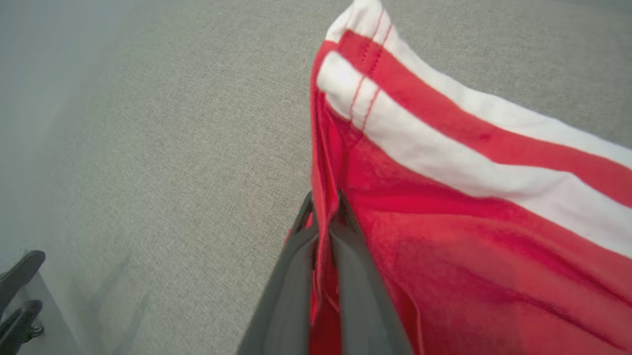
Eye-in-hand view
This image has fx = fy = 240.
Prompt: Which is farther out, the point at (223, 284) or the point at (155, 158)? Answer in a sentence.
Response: Of the point at (223, 284) and the point at (155, 158), the more remote from the camera is the point at (155, 158).

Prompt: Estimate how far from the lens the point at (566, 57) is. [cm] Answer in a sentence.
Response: The point at (566, 57) has a depth from the camera of 15.9 centimeters.

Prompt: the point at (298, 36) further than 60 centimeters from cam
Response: No

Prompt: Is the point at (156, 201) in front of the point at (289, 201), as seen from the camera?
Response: No

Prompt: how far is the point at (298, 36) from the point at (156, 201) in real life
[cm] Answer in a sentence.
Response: The distance of the point at (156, 201) from the point at (298, 36) is about 20.6 centimeters.

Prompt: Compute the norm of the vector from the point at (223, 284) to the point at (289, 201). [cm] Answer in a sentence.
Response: The direct distance between the point at (223, 284) and the point at (289, 201) works out to 7.8 centimeters.

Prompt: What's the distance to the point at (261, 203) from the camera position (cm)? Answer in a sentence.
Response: The distance between the lens and the point at (261, 203) is 18.6 centimeters.

